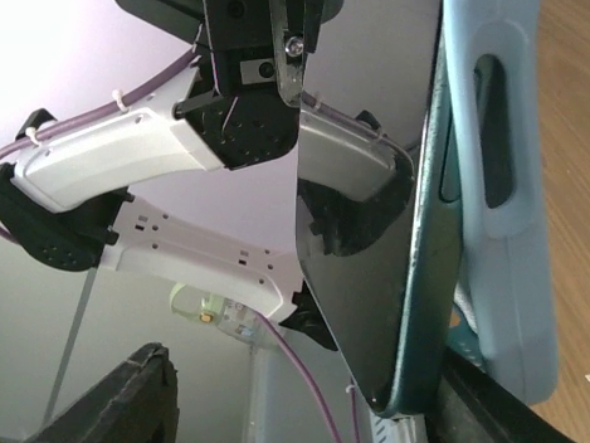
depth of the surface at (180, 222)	48 cm.
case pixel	(512, 246)
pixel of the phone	(379, 271)
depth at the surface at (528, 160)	6 cm.
